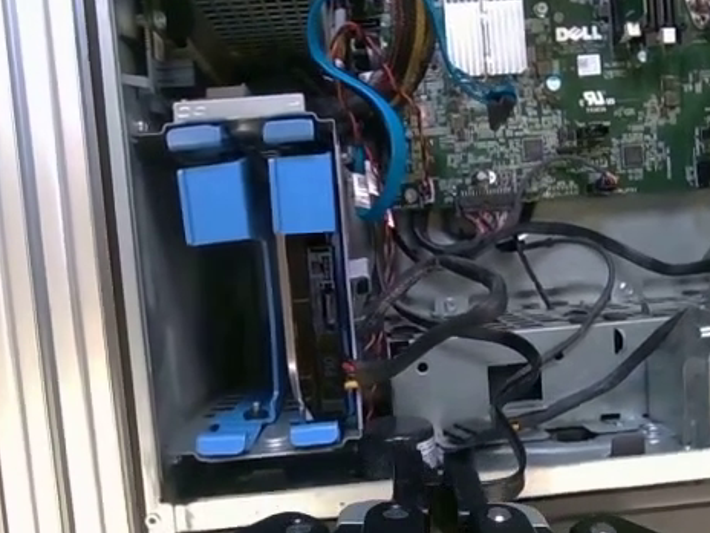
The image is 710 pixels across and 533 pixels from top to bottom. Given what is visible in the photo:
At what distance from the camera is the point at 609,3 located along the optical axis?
0.342 m

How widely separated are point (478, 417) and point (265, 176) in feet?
0.453

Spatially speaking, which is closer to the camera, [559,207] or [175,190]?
[175,190]

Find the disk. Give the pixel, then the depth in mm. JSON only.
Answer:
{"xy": [319, 297], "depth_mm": 214}

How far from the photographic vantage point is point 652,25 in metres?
0.327

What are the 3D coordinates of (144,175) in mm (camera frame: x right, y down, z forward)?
(-73, -32, 216)

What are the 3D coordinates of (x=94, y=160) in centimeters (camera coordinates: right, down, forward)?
(-15.3, -6.2, 36.4)

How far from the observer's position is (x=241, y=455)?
0.690 feet

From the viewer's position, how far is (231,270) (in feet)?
1.085

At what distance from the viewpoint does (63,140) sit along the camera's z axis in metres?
0.362

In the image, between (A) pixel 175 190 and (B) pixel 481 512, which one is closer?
(B) pixel 481 512

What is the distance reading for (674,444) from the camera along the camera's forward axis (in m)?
0.222

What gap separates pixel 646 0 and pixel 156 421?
1.047 ft

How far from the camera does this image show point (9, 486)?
36.0cm

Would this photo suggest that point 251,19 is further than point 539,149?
No

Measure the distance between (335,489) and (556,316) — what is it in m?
0.162

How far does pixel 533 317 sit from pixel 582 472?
12.3 centimetres

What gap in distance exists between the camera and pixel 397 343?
27.1 centimetres
